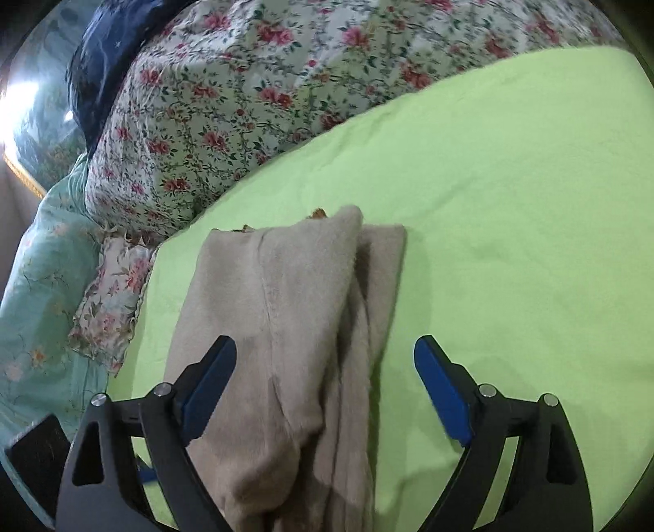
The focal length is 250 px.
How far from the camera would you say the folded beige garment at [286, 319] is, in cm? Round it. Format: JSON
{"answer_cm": 17}
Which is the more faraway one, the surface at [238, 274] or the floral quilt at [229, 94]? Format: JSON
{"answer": "floral quilt at [229, 94]"}
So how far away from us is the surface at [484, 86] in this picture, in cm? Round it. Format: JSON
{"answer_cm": 19}
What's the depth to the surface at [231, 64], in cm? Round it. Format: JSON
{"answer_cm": 24}
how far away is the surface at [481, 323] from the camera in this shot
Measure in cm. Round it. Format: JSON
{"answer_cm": 13}
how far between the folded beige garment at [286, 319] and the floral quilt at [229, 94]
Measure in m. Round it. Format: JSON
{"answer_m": 0.34}
